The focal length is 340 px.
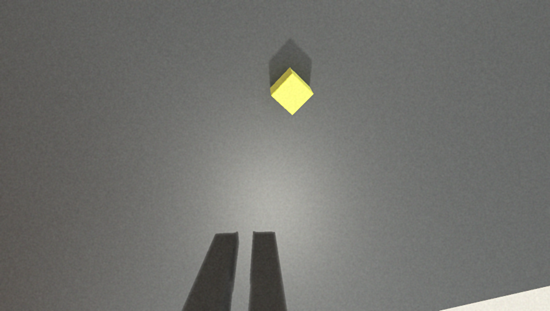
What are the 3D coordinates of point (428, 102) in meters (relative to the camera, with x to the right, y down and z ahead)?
(0.156, -0.054, 0.342)

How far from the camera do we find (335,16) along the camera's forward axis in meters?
0.303

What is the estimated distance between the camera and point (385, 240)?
418 millimetres

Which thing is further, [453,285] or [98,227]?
[453,285]

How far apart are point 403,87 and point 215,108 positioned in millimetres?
189

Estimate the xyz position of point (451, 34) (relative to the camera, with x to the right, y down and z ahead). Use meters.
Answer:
(0.165, -0.113, 0.315)

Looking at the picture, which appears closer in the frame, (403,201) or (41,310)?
(403,201)

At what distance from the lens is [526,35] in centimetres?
31.8

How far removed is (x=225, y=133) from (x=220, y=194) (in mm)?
73

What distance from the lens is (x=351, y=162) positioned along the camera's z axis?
368 mm

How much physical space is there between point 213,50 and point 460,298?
46.1 centimetres

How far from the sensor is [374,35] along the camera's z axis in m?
0.312

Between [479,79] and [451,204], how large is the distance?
0.487 feet

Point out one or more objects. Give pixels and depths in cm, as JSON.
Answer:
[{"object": "block", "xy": [290, 91], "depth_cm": 30.3}]

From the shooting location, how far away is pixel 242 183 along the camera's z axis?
37.3cm

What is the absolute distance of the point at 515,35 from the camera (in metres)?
0.317

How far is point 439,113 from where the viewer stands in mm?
348

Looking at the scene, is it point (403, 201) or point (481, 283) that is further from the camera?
point (481, 283)
